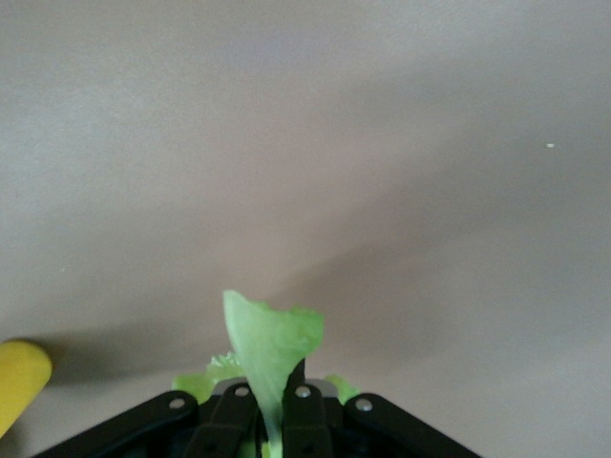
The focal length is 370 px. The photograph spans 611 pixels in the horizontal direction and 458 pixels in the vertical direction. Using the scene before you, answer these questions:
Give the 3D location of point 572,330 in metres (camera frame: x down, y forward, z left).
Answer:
(0.085, 0.309, -0.223)

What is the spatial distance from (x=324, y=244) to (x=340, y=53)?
0.125 m

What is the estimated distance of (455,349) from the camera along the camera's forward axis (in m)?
0.303

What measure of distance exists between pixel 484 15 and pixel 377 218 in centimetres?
14.3

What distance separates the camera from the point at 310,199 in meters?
0.253

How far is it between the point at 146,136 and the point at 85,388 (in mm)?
201

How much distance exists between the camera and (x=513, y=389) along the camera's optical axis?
1.059ft

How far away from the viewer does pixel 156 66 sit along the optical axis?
21.9 cm

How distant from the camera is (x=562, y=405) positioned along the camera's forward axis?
1.095 ft

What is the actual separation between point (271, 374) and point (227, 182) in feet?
0.484

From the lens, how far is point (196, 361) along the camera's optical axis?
0.929ft

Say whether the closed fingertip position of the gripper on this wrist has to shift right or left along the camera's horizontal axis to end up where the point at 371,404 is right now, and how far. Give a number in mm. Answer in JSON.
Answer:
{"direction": "right", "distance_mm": 30}

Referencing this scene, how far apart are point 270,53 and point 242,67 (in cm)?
1.9

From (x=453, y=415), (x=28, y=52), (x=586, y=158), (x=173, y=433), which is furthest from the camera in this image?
(x=453, y=415)

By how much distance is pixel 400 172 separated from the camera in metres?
0.253

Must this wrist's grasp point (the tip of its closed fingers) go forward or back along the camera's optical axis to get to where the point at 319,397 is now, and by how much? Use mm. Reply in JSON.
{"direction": "back", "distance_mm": 48}

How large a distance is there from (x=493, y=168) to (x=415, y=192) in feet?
0.188

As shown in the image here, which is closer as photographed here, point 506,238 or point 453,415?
point 506,238

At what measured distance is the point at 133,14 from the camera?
0.688ft

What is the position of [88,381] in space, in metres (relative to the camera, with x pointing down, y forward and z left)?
(0.116, 0.280, 0.168)

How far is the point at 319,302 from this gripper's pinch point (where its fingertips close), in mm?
116

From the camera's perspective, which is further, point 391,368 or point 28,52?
point 391,368

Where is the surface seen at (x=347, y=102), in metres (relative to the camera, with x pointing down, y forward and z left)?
(-0.082, 0.236, -0.026)

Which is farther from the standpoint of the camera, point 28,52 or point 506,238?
point 506,238

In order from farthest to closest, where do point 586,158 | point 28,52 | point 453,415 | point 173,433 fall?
point 453,415 → point 586,158 → point 28,52 → point 173,433

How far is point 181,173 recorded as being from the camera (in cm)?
24.0

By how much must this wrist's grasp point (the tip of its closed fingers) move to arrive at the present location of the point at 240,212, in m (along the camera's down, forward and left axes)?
(-0.072, 0.087, 0.035)
